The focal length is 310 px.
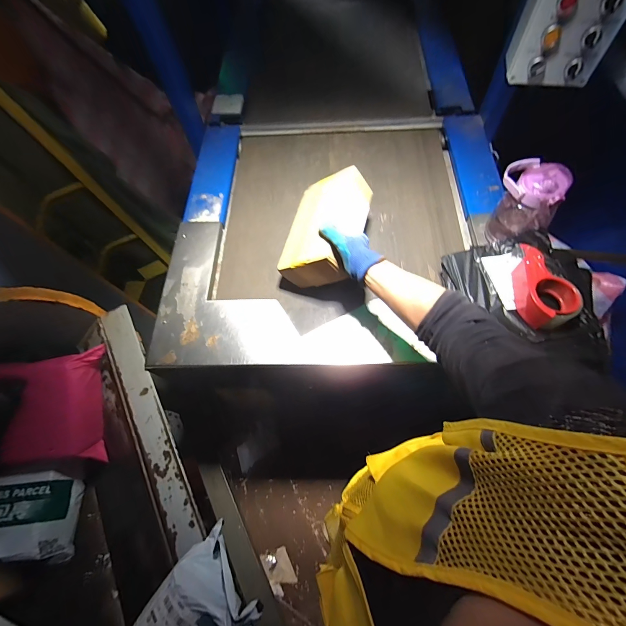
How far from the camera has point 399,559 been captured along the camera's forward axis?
242mm

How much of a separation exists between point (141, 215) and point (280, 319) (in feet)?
3.67

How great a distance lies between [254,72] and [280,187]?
59.1 centimetres

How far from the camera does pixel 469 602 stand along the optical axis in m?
0.18

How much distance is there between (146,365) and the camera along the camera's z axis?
65.2 cm

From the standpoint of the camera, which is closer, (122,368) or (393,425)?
(122,368)

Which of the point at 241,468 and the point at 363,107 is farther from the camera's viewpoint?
the point at 241,468

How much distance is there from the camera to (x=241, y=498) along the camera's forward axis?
4.086 feet

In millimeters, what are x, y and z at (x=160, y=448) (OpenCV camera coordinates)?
(-289, 258, 584)

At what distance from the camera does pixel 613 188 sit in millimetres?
883

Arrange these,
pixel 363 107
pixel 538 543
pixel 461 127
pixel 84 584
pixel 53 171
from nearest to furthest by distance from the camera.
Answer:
pixel 538 543 < pixel 84 584 < pixel 461 127 < pixel 363 107 < pixel 53 171

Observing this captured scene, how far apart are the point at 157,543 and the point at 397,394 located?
3.593ft

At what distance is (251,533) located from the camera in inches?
46.47

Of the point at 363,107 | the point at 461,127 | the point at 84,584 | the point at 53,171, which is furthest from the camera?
the point at 53,171

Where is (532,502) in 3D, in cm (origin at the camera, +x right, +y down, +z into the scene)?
(14.0, 12.1, 18.5)

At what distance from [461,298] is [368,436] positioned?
1.18 metres

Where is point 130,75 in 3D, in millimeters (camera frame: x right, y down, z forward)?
(-807, -1053, 1441)

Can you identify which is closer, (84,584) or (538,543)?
(538,543)

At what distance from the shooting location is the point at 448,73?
0.94 metres

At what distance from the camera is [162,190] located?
5.513ft

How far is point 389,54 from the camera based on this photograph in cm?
114.3

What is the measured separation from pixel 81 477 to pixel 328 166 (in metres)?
0.96

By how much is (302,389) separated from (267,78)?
126.0cm
